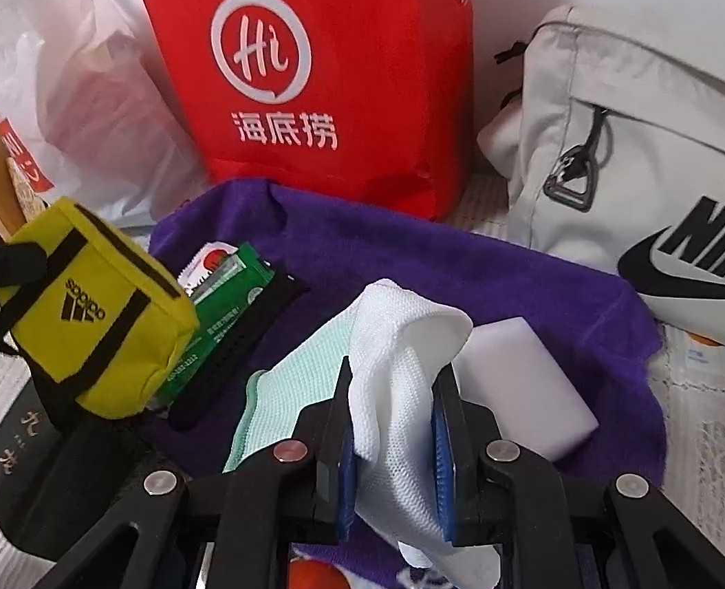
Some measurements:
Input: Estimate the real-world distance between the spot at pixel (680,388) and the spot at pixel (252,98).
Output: 0.354 m.
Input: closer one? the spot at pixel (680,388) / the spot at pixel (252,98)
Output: The spot at pixel (680,388).
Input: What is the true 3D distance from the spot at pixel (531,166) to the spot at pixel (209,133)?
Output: 0.263 m.
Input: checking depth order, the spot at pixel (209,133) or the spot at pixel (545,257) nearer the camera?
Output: The spot at pixel (545,257).
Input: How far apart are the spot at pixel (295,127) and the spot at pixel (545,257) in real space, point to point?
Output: 0.193 m.
